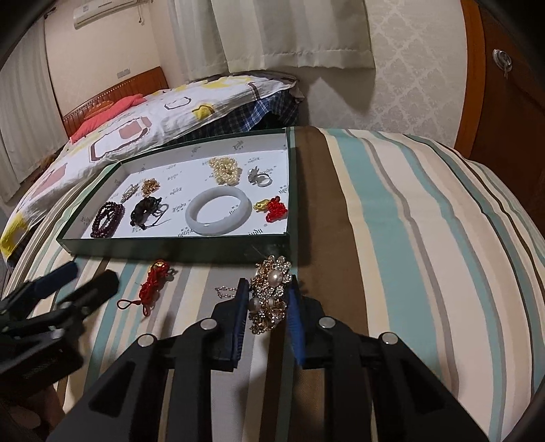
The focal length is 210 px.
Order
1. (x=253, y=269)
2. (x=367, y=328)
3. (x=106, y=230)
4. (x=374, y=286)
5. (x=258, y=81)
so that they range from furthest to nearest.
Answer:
(x=258, y=81), (x=106, y=230), (x=253, y=269), (x=374, y=286), (x=367, y=328)

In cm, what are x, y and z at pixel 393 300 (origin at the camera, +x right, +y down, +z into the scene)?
(9.5, 5.0, 12.8)

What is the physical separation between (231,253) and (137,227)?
5.96 inches

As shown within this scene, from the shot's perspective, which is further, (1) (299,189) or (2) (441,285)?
(1) (299,189)

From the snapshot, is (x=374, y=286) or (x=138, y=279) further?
(x=138, y=279)

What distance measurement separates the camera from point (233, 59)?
2.848 ft

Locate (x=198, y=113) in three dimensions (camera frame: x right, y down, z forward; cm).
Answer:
(-24.8, -43.9, 64.5)

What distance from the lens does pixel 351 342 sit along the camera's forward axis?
6.1 cm

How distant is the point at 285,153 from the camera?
0.293m

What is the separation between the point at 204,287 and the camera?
0.529 ft

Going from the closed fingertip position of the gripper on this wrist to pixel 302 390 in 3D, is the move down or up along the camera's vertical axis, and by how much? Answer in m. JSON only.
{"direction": "down", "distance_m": 0.060}

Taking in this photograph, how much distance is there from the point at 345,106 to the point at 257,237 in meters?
0.832

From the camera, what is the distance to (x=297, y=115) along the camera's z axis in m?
0.911

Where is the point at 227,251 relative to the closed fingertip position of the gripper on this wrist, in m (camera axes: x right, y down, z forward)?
(-0.031, -0.022, 0.029)

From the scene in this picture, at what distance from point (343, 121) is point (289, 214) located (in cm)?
81.4

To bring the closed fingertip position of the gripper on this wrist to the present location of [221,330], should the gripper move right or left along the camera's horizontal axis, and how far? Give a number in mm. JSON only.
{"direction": "left", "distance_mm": 19}

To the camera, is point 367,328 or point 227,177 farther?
point 227,177

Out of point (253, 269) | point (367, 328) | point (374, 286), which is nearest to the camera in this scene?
point (367, 328)

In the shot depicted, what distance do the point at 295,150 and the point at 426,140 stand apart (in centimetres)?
31.7

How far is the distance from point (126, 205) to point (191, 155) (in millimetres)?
137

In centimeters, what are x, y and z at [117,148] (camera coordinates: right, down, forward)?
(-50.7, -28.9, 53.4)

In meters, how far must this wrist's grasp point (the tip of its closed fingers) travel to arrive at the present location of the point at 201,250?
0.065

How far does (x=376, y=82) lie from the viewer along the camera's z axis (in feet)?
1.719

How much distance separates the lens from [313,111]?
841 millimetres

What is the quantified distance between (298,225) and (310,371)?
0.127 meters

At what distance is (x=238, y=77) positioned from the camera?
0.859 meters

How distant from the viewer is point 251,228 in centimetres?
19.7
